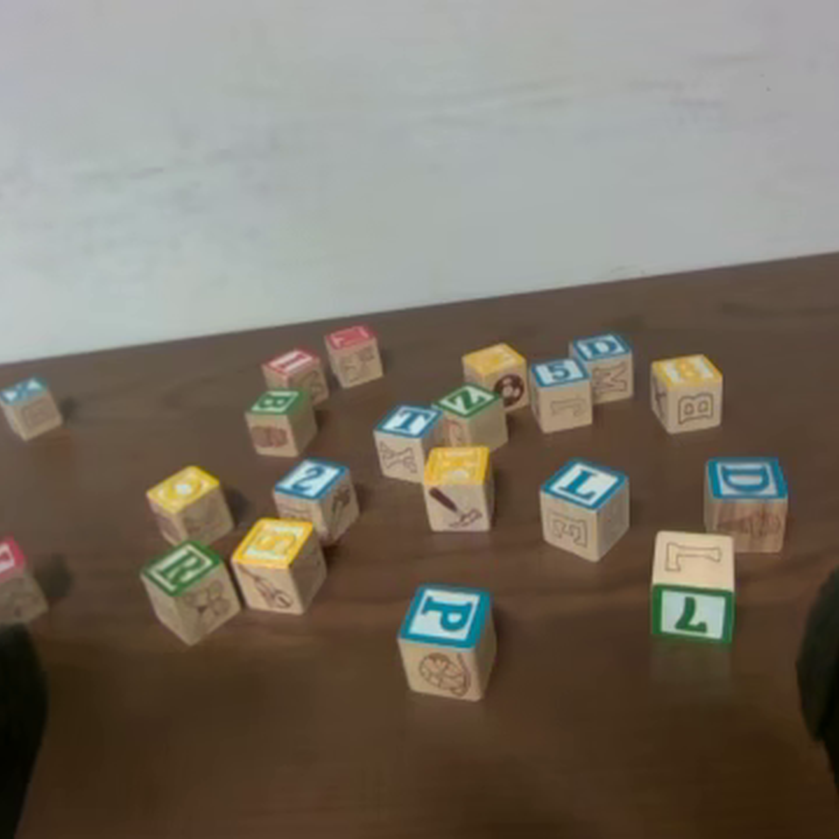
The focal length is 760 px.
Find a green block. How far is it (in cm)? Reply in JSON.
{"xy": [691, 609], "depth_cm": 28.9}
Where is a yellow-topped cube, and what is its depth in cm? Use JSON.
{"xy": [457, 474], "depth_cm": 36.5}
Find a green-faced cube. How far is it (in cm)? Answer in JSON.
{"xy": [187, 581], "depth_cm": 32.9}
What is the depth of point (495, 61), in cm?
53.0
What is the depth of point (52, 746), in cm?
30.3
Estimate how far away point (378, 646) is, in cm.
32.1
